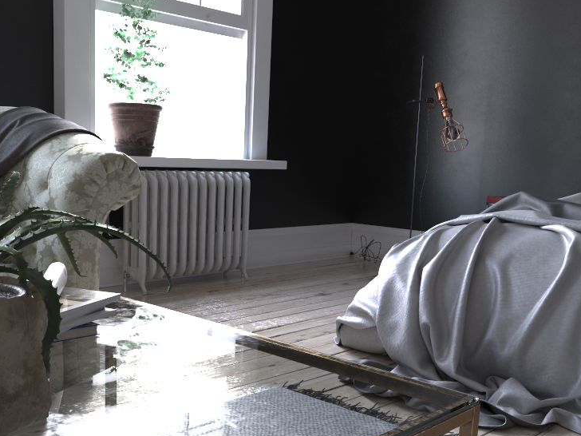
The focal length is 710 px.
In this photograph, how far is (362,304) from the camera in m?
3.37

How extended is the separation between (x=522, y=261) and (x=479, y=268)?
180 millimetres

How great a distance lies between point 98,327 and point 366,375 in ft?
2.03

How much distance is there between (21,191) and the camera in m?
3.08

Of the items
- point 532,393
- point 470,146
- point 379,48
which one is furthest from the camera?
point 379,48

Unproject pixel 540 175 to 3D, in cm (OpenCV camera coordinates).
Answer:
(199, -34, 575)

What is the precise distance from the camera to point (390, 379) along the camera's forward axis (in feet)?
4.13

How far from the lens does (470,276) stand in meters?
3.06

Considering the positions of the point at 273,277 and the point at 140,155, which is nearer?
the point at 140,155

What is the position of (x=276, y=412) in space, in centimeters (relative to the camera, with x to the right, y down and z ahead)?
(-2, 30, 107)

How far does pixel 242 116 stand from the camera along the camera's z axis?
5.66 metres

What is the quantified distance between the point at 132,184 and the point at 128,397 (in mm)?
1982

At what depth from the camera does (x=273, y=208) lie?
20.2ft

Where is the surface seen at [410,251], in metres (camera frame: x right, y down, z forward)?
(0.57, 0.16, 3.41)

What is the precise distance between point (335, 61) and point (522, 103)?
5.62 ft

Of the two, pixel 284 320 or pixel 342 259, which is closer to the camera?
pixel 284 320

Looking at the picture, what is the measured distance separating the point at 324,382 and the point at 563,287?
1.94m

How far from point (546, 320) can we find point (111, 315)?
6.39ft

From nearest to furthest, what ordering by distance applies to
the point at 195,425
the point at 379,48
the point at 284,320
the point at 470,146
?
1. the point at 195,425
2. the point at 284,320
3. the point at 470,146
4. the point at 379,48

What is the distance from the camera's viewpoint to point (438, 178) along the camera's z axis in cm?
636

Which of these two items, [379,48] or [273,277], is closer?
[273,277]

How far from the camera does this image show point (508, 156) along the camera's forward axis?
19.4 feet

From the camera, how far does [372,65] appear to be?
22.3 ft
